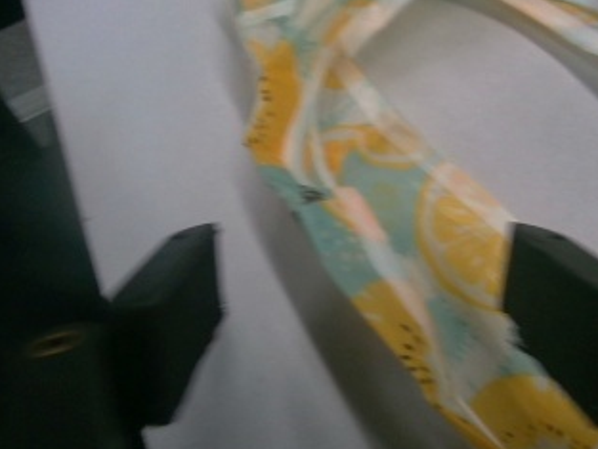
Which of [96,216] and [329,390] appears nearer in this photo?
[329,390]

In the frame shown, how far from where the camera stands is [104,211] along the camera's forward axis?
15.9 centimetres

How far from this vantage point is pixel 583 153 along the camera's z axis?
5.12 inches

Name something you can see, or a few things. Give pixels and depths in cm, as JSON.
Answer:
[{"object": "handle", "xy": [398, 234], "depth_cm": 12.8}]

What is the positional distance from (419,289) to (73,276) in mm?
118

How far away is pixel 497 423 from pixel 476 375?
0.039 ft

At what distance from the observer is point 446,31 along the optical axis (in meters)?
0.162

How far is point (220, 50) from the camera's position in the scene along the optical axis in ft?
0.601

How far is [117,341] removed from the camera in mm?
63

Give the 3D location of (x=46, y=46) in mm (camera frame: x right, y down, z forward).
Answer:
(-120, -85, 204)

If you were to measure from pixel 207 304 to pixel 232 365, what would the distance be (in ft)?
0.158

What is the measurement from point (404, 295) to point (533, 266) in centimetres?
2.6

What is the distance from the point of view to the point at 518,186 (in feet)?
0.428

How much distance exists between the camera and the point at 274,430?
11.7cm

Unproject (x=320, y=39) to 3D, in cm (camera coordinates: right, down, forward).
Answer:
(0.7, -6.1, 13.6)

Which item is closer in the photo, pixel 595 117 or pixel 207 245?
pixel 207 245

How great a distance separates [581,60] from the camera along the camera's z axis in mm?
142

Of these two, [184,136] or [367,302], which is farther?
[184,136]
